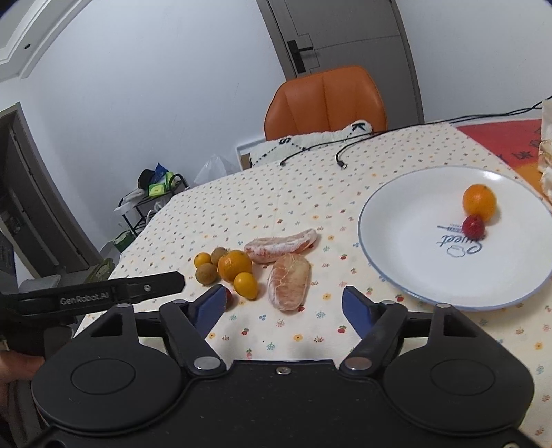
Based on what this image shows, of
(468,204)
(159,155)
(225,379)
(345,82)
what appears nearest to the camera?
(225,379)

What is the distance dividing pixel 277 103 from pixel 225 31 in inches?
37.61

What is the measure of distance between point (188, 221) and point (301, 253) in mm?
276

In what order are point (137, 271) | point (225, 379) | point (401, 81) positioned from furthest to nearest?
point (401, 81) > point (137, 271) > point (225, 379)

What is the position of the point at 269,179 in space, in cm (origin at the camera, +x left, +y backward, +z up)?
(2.9, -50.3, 9.4)

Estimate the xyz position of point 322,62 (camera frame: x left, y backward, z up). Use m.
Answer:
(-0.247, -1.396, 1.061)

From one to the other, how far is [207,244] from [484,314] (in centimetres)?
35.6

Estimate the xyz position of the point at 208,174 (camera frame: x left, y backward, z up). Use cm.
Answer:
(50.2, -164.2, 35.1)

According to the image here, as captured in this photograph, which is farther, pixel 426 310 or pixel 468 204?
pixel 468 204

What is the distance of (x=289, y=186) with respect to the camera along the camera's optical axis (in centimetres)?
44.3

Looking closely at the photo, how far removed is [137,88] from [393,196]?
201.9cm

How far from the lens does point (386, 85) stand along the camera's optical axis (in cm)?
144.0

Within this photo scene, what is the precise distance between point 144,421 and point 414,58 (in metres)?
1.898

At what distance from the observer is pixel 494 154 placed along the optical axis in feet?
1.045

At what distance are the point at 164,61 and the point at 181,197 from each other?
148.2 cm

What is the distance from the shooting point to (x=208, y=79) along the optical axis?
4.910ft

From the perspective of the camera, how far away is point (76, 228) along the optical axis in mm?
2075

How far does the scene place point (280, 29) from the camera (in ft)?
4.196

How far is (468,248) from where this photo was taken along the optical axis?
0.201 meters

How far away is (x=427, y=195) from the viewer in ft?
0.873

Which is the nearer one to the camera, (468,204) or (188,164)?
(468,204)

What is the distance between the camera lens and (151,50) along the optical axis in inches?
52.85

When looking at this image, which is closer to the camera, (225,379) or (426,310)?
(225,379)
